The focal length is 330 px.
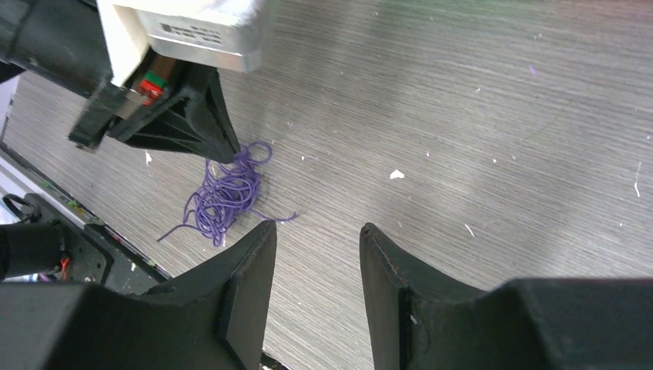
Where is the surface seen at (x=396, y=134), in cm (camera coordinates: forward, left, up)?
(25.8, -5.7, 4.2)

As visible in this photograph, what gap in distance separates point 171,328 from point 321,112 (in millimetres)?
251

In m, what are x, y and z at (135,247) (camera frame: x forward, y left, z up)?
(0.381, 0.216, -0.067)

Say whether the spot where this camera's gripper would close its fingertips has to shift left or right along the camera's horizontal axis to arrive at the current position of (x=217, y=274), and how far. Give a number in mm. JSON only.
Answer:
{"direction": "left", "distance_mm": 24}

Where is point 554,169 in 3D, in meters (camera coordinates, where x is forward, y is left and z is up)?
(0.213, -0.150, 0.012)

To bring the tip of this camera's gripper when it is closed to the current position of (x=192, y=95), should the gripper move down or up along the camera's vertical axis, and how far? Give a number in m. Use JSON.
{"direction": "up", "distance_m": 0.063}

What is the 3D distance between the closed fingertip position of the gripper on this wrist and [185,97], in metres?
0.089

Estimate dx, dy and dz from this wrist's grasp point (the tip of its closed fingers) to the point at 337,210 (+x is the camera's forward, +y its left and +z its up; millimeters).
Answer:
(126, -16, 0)

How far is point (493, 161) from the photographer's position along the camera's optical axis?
0.228m

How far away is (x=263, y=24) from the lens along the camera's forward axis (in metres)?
0.114

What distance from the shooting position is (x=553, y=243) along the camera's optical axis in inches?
8.36

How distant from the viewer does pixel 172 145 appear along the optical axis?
0.774ft

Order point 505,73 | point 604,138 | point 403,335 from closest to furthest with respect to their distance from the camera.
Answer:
1. point 403,335
2. point 604,138
3. point 505,73

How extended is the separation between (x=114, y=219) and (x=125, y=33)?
13.20 inches

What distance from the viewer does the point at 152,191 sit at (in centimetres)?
37.0

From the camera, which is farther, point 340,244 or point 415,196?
point 340,244

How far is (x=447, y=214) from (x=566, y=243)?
74mm

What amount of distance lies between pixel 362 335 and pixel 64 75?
252 mm

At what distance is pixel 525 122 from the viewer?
22.1 centimetres

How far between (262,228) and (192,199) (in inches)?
9.40

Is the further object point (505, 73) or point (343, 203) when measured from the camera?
point (343, 203)

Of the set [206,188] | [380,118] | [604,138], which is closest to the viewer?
[604,138]

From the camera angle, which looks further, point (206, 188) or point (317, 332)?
point (206, 188)

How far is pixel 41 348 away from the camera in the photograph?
0.031 meters

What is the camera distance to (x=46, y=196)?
454mm

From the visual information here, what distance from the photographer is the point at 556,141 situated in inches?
8.40

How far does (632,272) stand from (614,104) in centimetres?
10.1
